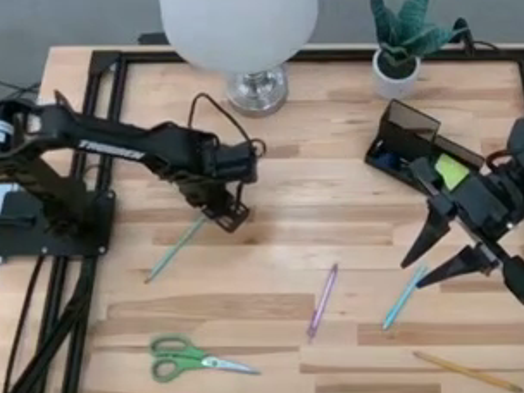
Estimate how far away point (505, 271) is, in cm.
53.5
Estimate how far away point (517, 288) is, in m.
0.525
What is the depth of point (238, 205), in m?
0.956
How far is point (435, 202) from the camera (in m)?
0.595
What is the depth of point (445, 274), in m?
0.578
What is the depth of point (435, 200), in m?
0.596
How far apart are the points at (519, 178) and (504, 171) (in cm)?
1.8
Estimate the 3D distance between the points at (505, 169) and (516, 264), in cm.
10.0
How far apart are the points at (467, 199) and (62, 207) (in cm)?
66.4
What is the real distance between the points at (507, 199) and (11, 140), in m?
0.601
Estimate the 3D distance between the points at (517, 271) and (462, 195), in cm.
9.1
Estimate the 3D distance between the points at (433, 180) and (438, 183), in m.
0.018
